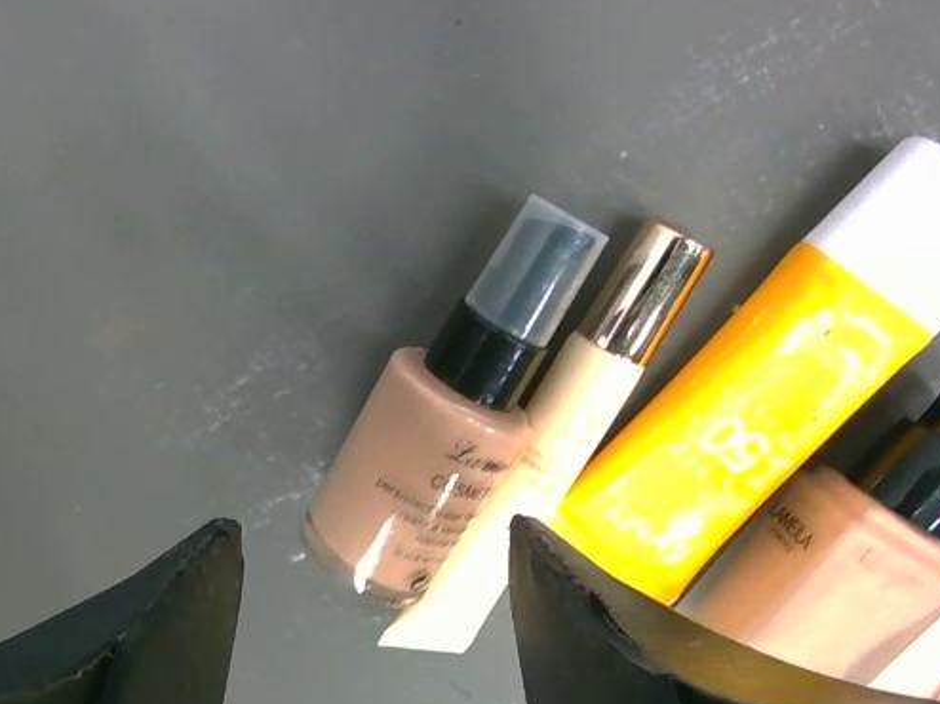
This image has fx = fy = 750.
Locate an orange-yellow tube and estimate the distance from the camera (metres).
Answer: column 744, row 440, 0.169 m
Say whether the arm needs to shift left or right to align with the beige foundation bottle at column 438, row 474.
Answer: right
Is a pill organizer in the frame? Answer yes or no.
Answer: no
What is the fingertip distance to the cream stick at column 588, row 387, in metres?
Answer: 0.062
